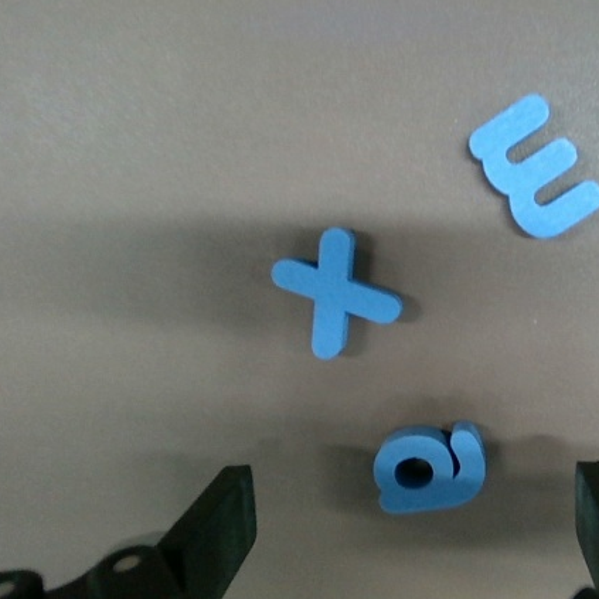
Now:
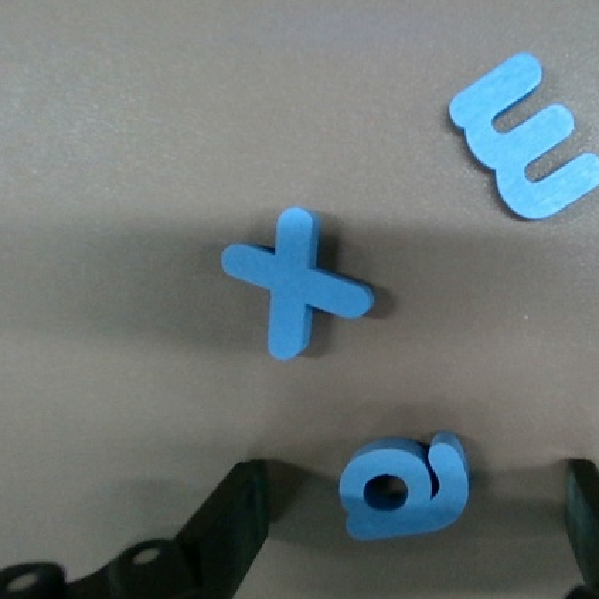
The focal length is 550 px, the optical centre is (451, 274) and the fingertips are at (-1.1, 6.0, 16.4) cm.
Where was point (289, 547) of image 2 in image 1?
[330, 516]
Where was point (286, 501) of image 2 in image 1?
[326, 477]
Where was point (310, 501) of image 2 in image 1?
[348, 479]
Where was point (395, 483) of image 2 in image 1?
[422, 464]
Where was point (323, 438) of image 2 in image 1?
[359, 424]
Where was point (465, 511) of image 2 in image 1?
[482, 488]
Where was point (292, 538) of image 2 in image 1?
[332, 509]
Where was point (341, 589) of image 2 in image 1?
[375, 554]
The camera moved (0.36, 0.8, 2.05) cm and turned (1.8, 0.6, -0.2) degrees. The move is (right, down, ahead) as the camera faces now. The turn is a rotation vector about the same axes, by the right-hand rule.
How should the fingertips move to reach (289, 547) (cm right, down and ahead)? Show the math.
Match in image 1: (330, 516)
Lens distortion: small
Without the rotation = (330, 516) rotated by (-1.8, -0.6, 0.2) degrees = (321, 537)
Disparity in x = 321 - 289 = 32 px
Pixels from centre = 321 - 451 = -130 px
Depth = (focal length · move right - pixels from centre · move ahead) / disparity = (550 · 0.36 - (-130) · 2.05) / 32 = (198 - (-266.5)) / 32 = 464.5 / 32 = 14.5 cm
Right of the camera = (x - centre x) · depth / focal length = (289 - 451) · 14.5 / 550 = -4.3 cm
Down from the camera = (y - centre y) · depth / focal length = (547 - 274) · 14.5 / 550 = 7.2 cm
Offset = (right, down, depth) - fingertips = (-4.3, 7.2, 14.5) - (-1.1, 6.0, 16.4) = (-3.2, 1.2, -1.9) cm
Between the fingers? maybe
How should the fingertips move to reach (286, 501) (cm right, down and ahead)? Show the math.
Match in image 1: (326, 477)
Lens distortion: small
Without the rotation = (326, 477) rotated by (-1.8, -0.6, 0.2) degrees = (318, 497)
Disparity in x = 318 - 286 = 32 px
Pixels from centre = 318 - 451 = -133 px
Depth = (focal length · move right - pixels from centre · move ahead) / disparity = (550 · 0.36 - (-133) · 2.05) / 32 = (198 - (-272.65)) / 32 = 470.65 / 32 = 14.7 cm
Right of the camera = (x - centre x) · depth / focal length = (286 - 451) · 14.7 / 550 = -4.4 cm
Down from the camera = (y - centre y) · depth / focal length = (501 - 274) · 14.7 / 550 = 6.1 cm
Offset = (right, down, depth) - fingertips = (-4.4, 6.1, 14.7) - (-1.1, 6.0, 16.4) = (-3.3, 0.1, -1.7) cm
Between the fingers? maybe
